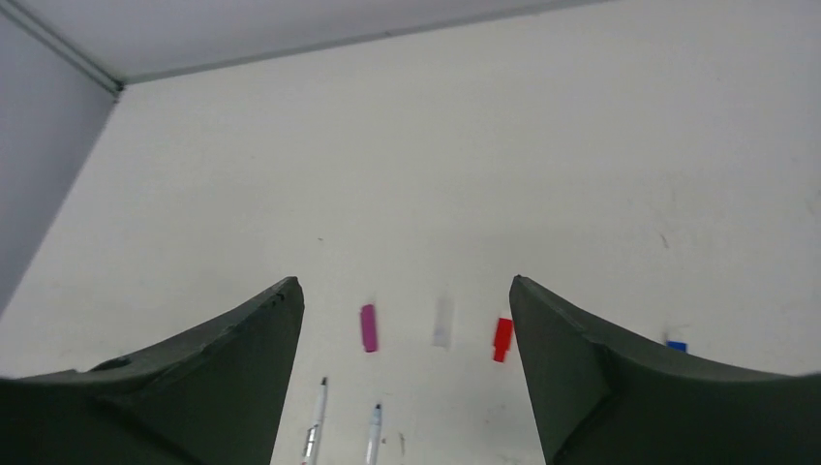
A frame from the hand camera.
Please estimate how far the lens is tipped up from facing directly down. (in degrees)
About 32°.
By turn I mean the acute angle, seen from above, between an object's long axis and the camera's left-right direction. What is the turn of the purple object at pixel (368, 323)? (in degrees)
About 88°.
